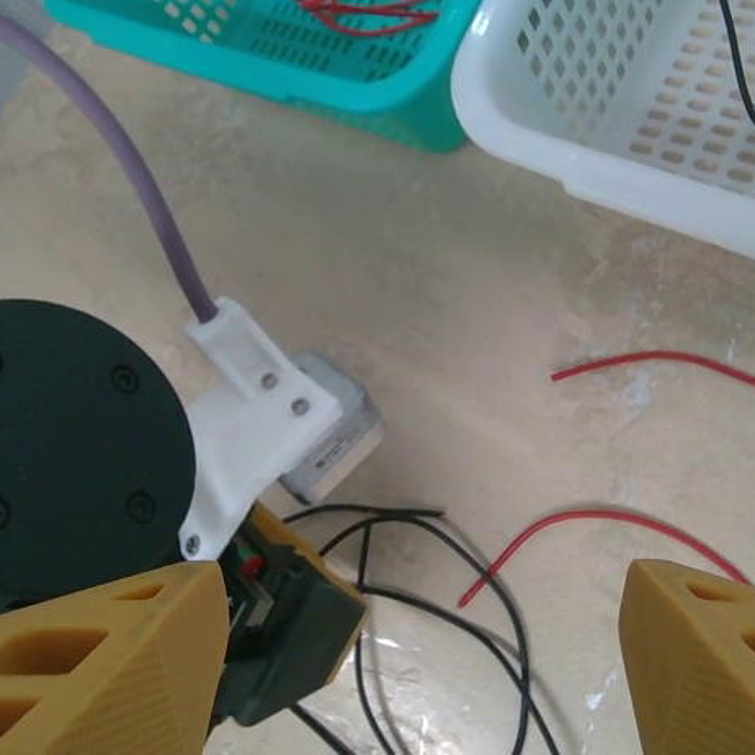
### What's the along-axis gap between the gripper tips and the teal basket at (218,26) (inches)? A rough figure will do. Tell me briefly.
Around 16 inches to go.

### Compute the x-y correction (end-effector frame, no approach) needed to point the gripper at the white basket at (592,77). Give it in inches. A rough figure will do. Answer in a sentence.
That's 3 inches to the right and 2 inches up.

### how do i move the hand so it points straight at the teal basket at (218,26), left/right and up/down
Give it in inches. A rough figure will do. Answer in a sentence.
I'd say 5 inches to the left and 3 inches up.

### The white basket at (592,77): how far in front of the fingers, along the direction the hand points (inches)? A rough figure will do. Tell me briefly.
10 inches in the pointing direction.

